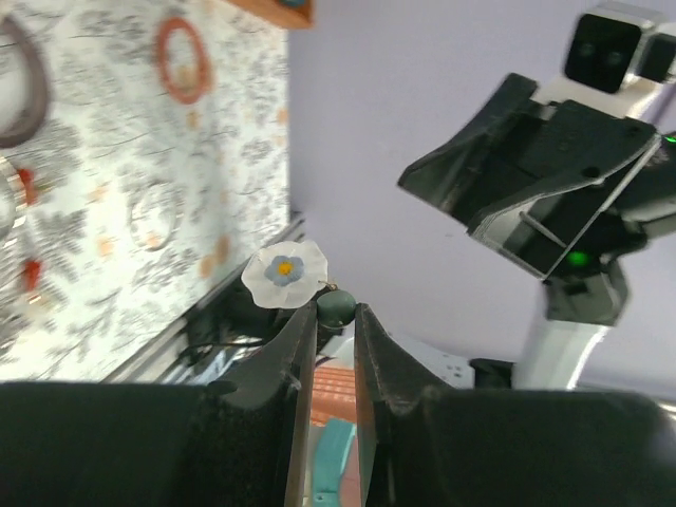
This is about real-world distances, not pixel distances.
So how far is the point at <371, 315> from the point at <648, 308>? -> 805 mm
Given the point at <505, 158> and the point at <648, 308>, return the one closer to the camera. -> The point at <505, 158>
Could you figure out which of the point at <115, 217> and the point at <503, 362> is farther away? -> The point at <503, 362>
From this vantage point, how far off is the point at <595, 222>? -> 320 mm
